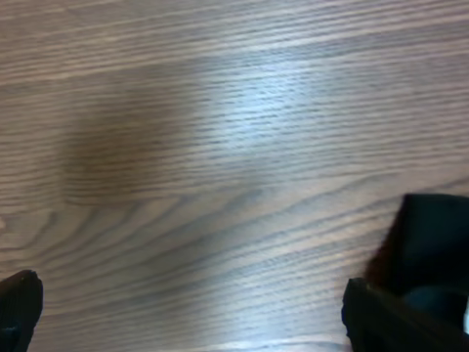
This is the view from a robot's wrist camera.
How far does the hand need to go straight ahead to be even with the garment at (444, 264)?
approx. 9.7 centimetres
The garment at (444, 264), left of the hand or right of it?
right
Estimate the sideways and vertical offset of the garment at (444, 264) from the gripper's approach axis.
17.2 centimetres to the right, 7.7 centimetres down
